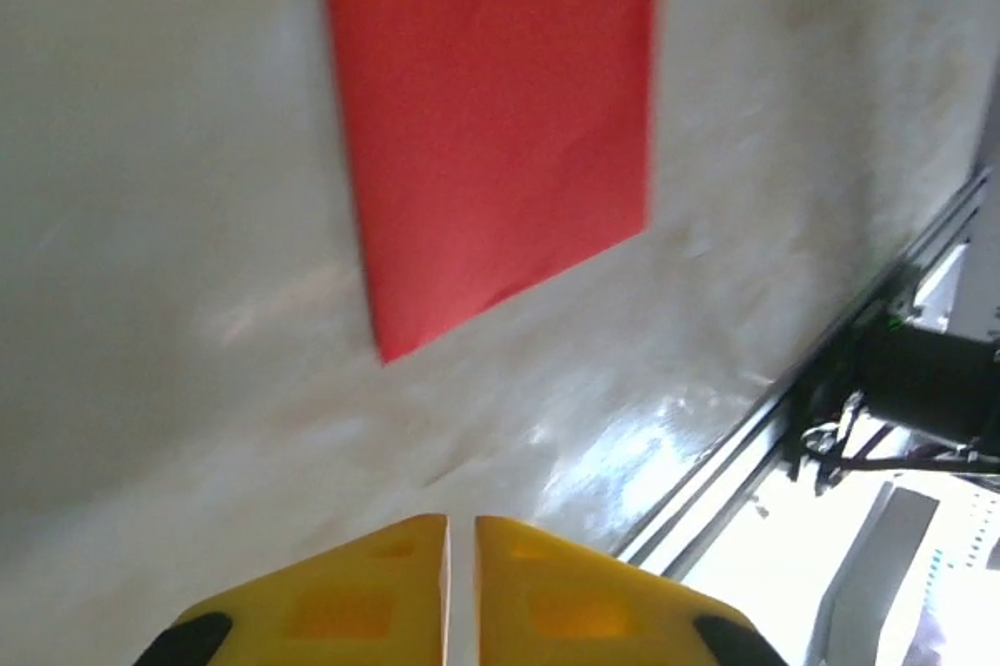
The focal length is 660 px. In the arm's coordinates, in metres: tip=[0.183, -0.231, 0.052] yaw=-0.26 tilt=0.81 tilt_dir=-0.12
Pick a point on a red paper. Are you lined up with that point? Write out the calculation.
Red paper: pixel (491, 24)
Where the gripper would land if lowered vertically: (300, 438)
Offset right in the picture ≈ 0.048 m
Offset up in the picture ≈ 0.073 m
Picture right, in the arm's axes = (cos(yaw), sin(yaw)) = (cos(-0.26), sin(-0.26)) = (0.966, -0.257)
Picture up, in the arm's axes = (-sin(yaw), cos(yaw)) = (0.257, 0.966)
Move = offset right × picture right + offset up × picture up = 0.048 × (0.966, -0.257) + 0.073 × (0.257, 0.966) = (0.065, 0.058) m
Target = tip + move = (0.183, -0.231) + (0.065, 0.058) = (0.248, -0.173) m
Length of the move = √(0.065² + 0.058²) = 0.087 m
Lined up (within 0.02 m)? 0.087 ≥ 0.02, so no
